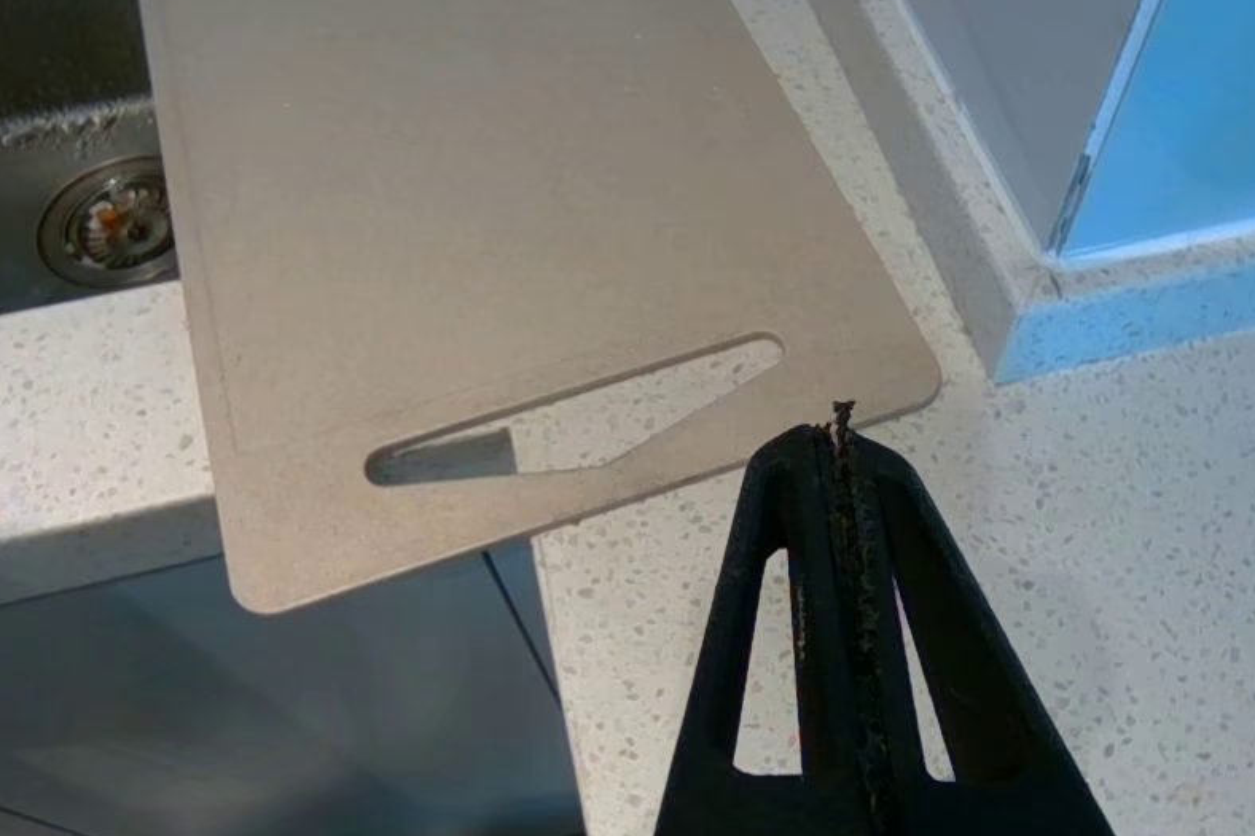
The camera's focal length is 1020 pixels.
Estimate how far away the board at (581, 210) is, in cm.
39.6
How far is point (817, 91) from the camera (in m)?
0.433
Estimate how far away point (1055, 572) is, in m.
0.333
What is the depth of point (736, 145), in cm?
41.6
